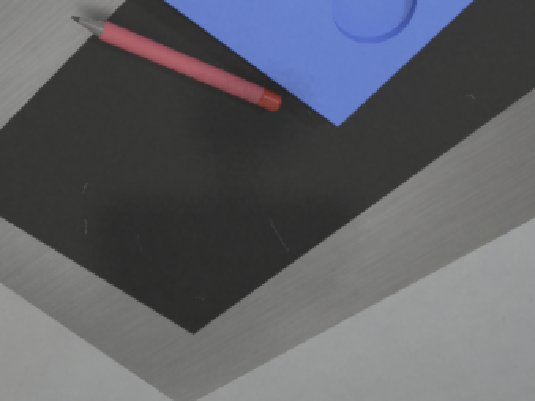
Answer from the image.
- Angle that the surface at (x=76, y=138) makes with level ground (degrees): 0
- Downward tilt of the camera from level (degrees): 50
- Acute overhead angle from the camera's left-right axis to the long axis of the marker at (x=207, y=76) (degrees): 28
